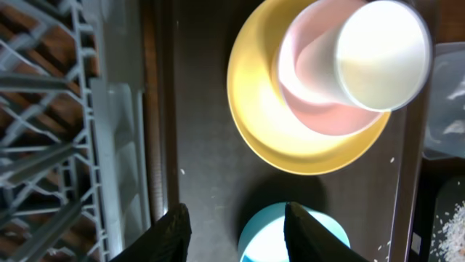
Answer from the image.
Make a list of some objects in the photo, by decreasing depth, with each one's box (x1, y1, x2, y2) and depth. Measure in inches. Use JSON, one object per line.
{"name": "clear plastic container", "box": [424, 42, 465, 159], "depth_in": 11.3}
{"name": "light blue cup", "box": [238, 202, 350, 262], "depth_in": 10.5}
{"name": "yellow plate", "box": [227, 0, 390, 175], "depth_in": 9.3}
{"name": "gray dish rack", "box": [0, 0, 150, 261], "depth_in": 7.9}
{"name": "white cup", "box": [294, 0, 432, 111], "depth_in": 6.5}

